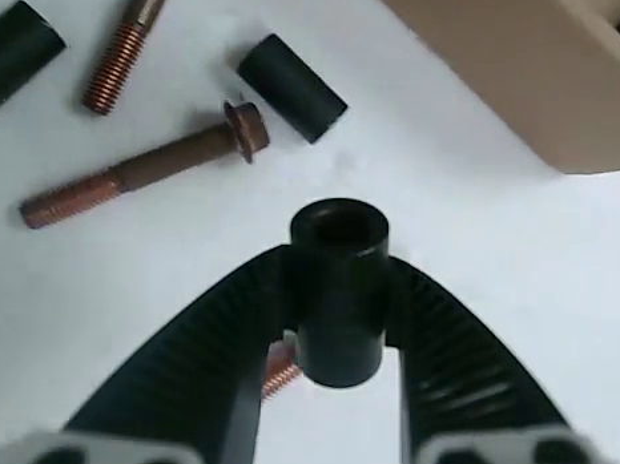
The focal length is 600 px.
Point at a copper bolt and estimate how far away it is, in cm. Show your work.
Pixel: (244, 136)
Edge pixels: (63, 186), (263, 125)
Size in pixels = √((263 - 63)² + (186 - 125)²) = 209 px
True size ≈ 6.0 cm
Distance = focal length × true size / size in pixels = 600 × 6.0 / 209 = 17.2 cm
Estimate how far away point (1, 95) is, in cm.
16.7
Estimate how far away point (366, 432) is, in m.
0.19
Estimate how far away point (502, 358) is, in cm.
9.7
